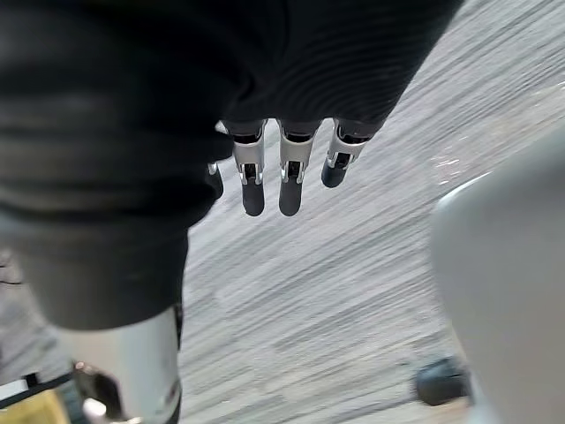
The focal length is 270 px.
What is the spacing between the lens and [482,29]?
48.6 centimetres

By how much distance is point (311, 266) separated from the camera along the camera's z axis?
0.614 metres

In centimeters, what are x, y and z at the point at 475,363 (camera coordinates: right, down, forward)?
(14.3, 9.9, 18.9)

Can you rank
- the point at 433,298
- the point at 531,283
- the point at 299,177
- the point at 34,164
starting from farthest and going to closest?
the point at 433,298 → the point at 531,283 → the point at 299,177 → the point at 34,164

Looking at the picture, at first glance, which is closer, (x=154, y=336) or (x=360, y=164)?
(x=154, y=336)

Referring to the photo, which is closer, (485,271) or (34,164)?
(34,164)

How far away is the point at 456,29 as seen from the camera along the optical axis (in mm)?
504

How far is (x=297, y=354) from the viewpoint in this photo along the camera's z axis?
0.622m

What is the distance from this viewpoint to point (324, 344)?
596mm

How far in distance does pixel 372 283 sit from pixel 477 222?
38.8 cm

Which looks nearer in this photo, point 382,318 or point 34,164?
point 34,164

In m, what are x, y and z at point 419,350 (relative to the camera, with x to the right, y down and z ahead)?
(0.280, 0.243, 0.516)

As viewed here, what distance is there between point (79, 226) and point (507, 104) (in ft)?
2.135

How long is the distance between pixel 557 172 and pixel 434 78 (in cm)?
43.9

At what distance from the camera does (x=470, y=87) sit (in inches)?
19.41

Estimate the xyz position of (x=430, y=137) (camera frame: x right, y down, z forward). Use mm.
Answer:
(302, -168, 518)

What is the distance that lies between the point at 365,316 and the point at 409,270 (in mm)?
131

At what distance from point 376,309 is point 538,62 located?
0.532 metres

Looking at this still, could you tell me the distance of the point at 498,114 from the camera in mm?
474

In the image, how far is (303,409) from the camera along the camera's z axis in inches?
24.08

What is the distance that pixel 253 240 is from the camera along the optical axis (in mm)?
680

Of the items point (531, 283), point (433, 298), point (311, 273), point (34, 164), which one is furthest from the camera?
point (311, 273)

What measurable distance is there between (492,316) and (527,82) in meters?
0.505
